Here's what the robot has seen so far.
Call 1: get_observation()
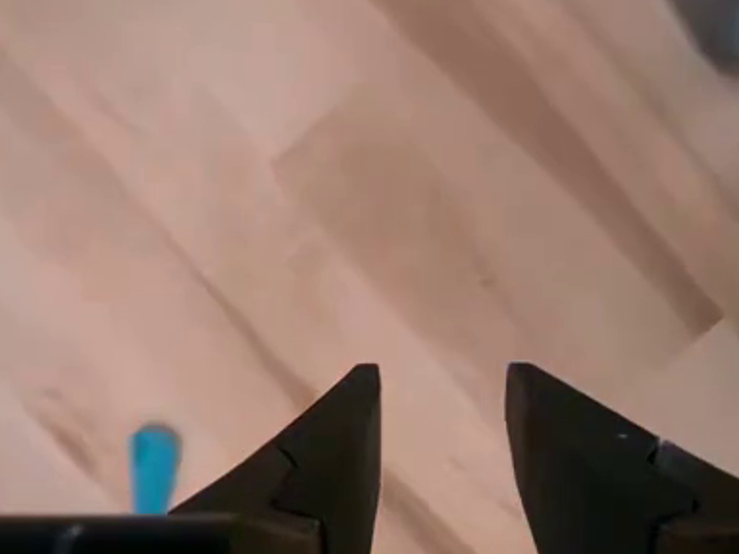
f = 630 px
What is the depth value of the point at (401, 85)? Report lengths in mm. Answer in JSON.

{"result_mm": 222}

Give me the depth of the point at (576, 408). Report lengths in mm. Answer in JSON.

{"result_mm": 85}

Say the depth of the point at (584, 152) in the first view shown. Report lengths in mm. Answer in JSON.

{"result_mm": 220}

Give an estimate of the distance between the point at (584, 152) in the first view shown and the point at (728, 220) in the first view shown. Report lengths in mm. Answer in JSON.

{"result_mm": 58}

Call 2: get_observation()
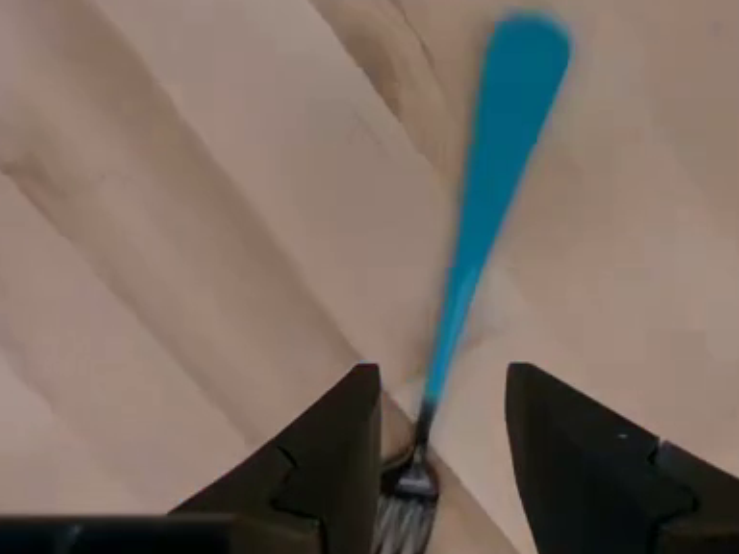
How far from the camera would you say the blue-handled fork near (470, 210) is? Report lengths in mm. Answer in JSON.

{"result_mm": 150}

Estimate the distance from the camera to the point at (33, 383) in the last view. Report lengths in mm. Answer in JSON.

{"result_mm": 194}

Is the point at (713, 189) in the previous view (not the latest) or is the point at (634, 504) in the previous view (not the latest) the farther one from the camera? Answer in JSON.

{"result": "point at (713, 189) in the previous view (not the latest)"}

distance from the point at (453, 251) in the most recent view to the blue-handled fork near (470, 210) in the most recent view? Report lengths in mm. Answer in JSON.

{"result_mm": 11}

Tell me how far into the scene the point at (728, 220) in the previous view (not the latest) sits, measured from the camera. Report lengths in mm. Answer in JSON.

{"result_mm": 218}

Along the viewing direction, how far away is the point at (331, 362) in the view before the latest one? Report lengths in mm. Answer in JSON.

{"result_mm": 239}

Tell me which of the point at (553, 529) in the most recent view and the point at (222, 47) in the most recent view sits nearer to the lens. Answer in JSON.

{"result": "point at (553, 529) in the most recent view"}

